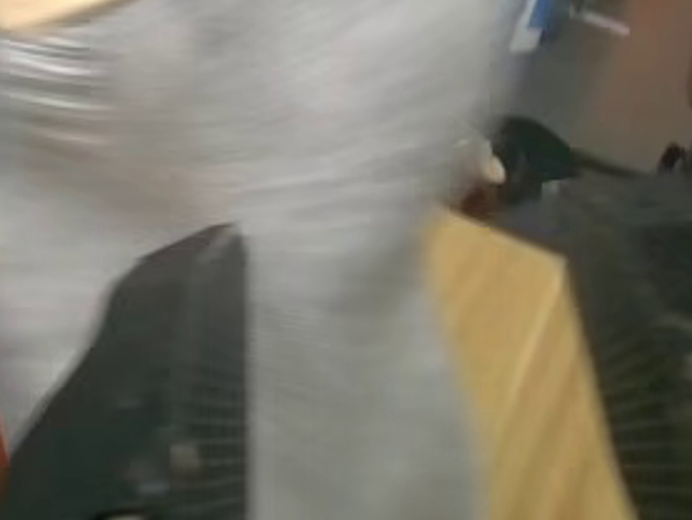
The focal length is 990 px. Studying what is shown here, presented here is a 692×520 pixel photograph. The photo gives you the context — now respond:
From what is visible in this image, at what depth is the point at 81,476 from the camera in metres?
0.068

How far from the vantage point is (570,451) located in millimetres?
420

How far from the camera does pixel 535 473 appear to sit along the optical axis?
1.322 ft

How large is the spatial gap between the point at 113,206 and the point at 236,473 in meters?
0.045

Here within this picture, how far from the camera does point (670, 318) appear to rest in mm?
73

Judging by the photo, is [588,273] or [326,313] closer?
[588,273]

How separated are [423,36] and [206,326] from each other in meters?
0.050

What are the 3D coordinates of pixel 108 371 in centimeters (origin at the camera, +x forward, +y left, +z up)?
(7.7, 1.8, -0.9)

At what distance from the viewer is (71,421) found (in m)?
0.073

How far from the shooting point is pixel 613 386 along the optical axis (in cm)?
8.3

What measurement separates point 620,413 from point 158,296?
3.9 centimetres

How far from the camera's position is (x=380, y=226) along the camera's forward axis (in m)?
0.118

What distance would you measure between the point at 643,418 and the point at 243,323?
1.38 inches

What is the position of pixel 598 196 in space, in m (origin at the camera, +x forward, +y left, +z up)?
(0.092, -0.023, 0.006)

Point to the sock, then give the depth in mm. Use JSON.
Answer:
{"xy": [303, 163], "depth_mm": 115}

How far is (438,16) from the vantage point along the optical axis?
114mm
